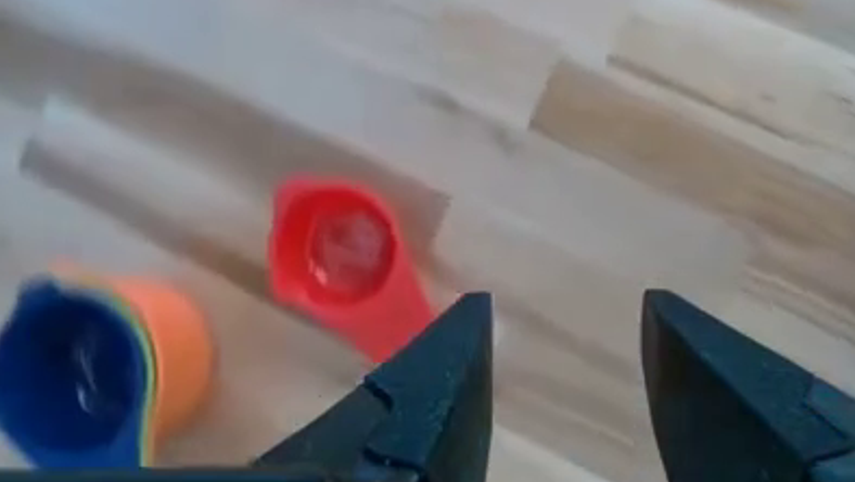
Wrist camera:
Query: Exercise: find the lateral displacement from the fingertips to the big blue cup at (68, 378). [m]
Result: left by 0.224
Query: Project the fingertip-to-big blue cup at (68, 378) vector onto the approach axis: how long is it? [m] Number only.
Result: 0.187
Query: how much left or right till im lined up with the red cup at (343, 274)
[m]
Result: left by 0.092
Query: fingertips to the red cup at (343, 274), forward component along the approach axis only? [m] Number only.
Result: 0.211
